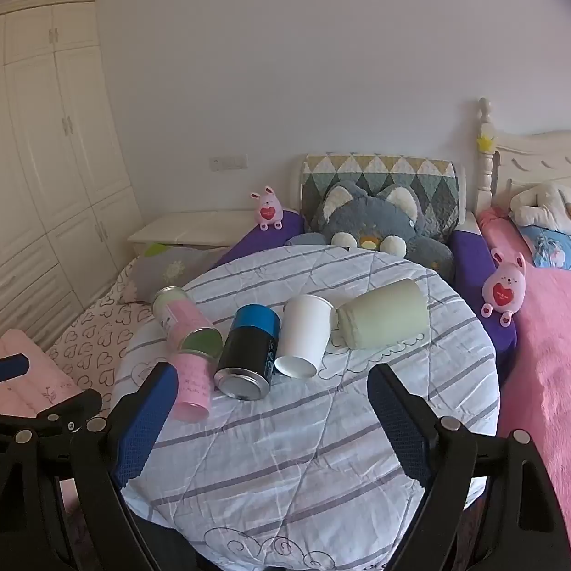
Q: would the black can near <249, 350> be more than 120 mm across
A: no
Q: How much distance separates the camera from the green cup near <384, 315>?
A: The green cup near <384, 315> is at a depth of 32.6 cm.
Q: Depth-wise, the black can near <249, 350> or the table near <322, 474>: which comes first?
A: Looking at the black can near <249, 350> and the table near <322, 474>, what sits nearer the lens is the table.
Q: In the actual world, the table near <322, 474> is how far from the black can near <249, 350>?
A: A straight line from the table near <322, 474> to the black can near <249, 350> would be 15.7 cm long.
